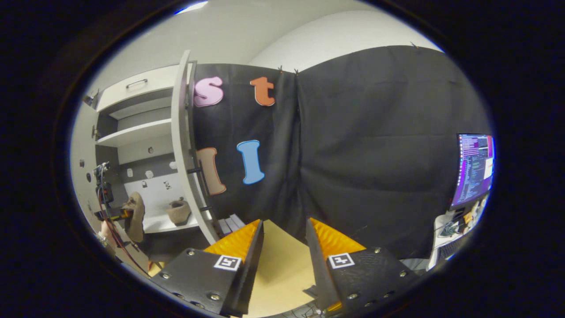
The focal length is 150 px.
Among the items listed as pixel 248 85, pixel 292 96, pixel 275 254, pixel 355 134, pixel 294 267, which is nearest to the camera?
pixel 294 267

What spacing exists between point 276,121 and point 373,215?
3.226ft

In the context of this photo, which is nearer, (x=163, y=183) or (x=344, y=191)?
(x=163, y=183)

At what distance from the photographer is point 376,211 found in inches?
26.16

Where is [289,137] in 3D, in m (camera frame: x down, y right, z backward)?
(-0.212, 0.048, -1.032)

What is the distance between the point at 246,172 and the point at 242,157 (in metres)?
0.12

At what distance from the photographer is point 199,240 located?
20.85 inches

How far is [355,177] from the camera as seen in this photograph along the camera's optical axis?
75.7cm

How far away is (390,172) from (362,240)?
0.58 meters

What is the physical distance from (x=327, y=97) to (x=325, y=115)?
15.2 cm

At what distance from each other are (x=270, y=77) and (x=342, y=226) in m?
1.43

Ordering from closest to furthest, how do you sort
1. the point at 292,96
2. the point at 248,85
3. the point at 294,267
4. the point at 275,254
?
the point at 294,267 < the point at 275,254 < the point at 248,85 < the point at 292,96

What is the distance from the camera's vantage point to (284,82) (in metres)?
1.03

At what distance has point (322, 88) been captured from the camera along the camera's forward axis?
2.952 ft

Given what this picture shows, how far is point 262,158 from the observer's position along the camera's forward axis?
0.95 m

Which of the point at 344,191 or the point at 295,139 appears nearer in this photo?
the point at 344,191

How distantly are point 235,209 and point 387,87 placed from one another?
126.8 cm

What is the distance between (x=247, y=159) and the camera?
2.906 feet

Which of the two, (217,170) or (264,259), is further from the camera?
(217,170)

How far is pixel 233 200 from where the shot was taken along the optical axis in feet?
2.80

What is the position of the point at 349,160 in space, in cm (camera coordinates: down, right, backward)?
(-0.9, 39.9, -77.9)

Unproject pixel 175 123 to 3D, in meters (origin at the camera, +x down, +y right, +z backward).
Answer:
(-0.080, -0.197, -0.196)

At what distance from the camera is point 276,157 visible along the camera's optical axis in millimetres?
1007
